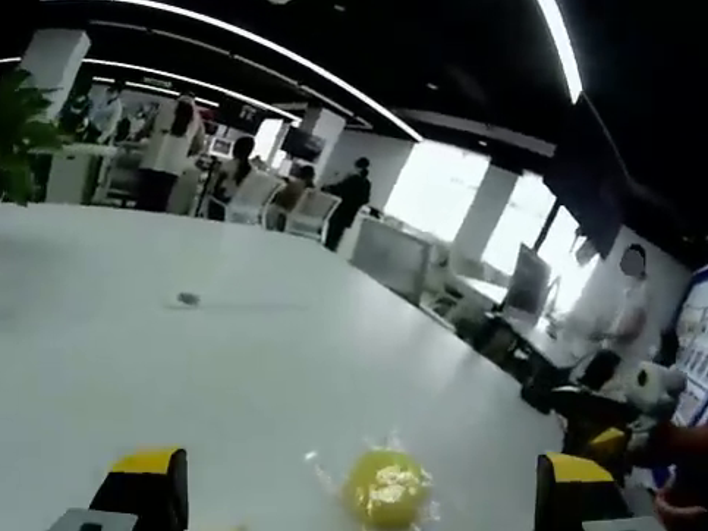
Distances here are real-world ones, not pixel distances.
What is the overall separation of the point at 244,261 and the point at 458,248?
410.8 cm

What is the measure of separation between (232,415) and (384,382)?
251 millimetres

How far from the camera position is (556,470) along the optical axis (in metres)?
0.068

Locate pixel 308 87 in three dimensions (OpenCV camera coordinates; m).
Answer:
(-0.805, -3.173, 4.805)

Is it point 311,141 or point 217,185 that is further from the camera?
point 311,141

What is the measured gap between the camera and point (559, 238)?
3249 mm

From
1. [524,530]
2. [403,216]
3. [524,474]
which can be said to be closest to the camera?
[524,530]

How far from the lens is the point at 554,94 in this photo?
7.540 feet

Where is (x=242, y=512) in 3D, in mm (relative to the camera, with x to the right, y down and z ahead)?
(-88, 182, 168)

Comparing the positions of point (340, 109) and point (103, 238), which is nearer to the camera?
point (103, 238)

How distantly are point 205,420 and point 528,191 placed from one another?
15.335ft

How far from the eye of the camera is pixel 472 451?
13.77 inches

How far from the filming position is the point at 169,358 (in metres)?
0.293

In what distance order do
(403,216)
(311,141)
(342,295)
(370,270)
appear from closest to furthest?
(342,295), (370,270), (311,141), (403,216)

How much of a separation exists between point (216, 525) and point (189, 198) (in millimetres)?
3113

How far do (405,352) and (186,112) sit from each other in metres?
2.344

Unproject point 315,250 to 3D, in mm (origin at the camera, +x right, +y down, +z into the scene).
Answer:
(-140, -58, 1146)

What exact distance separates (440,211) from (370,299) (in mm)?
4164

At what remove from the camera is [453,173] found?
4642mm

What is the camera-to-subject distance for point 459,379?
0.571 metres

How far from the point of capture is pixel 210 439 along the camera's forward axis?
0.730ft

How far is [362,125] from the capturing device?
5714mm

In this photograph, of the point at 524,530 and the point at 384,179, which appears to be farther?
the point at 384,179
